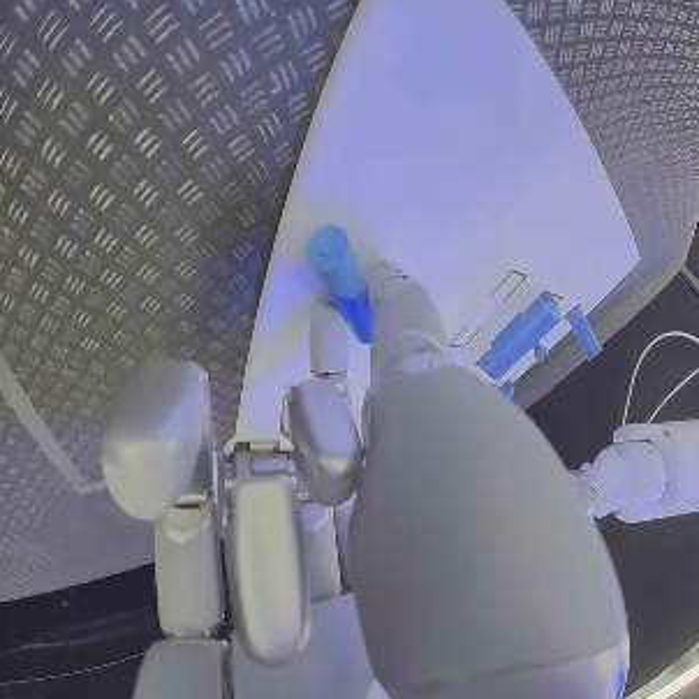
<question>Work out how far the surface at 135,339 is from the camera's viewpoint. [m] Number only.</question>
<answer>0.103</answer>
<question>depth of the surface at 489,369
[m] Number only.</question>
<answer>0.198</answer>
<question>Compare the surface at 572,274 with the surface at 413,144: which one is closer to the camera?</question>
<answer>surface at 413,144</answer>
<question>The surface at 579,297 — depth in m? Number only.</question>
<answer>0.250</answer>
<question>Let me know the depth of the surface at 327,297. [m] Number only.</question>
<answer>0.127</answer>
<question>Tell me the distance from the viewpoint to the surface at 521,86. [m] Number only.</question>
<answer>0.083</answer>
